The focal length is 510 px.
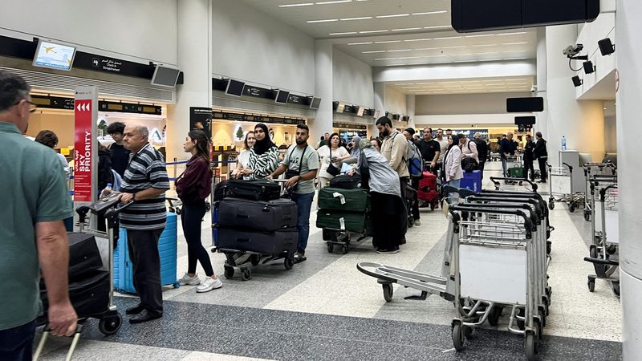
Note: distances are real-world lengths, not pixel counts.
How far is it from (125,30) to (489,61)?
2098 centimetres

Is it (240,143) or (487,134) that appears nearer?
(240,143)

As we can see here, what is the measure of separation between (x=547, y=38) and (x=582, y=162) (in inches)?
164

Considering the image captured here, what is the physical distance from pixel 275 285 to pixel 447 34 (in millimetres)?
17554

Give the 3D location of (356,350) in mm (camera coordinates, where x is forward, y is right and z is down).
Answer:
(3396, 237, 1131)

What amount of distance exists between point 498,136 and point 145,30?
34.8m

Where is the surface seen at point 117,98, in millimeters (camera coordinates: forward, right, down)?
(11430, -4540, -1836)

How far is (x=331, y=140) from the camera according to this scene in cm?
934

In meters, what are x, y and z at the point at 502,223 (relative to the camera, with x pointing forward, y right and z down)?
(3.60, 1.28, 0.30)

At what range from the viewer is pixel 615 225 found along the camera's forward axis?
16.6 feet

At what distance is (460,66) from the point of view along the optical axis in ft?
90.4

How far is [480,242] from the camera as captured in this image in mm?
3416

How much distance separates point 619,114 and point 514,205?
1036 mm

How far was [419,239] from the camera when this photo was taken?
7.55 m

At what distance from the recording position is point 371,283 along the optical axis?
512cm

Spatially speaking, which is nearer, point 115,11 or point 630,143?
point 630,143

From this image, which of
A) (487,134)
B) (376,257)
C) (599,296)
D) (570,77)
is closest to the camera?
(599,296)

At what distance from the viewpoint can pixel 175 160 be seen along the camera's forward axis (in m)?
12.5

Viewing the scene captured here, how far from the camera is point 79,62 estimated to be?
10.0m

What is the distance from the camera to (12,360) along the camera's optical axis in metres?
1.77

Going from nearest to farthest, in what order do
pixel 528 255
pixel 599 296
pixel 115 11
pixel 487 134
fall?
pixel 528 255
pixel 599 296
pixel 115 11
pixel 487 134

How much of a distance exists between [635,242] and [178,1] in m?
12.5

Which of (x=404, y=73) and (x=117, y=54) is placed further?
(x=404, y=73)
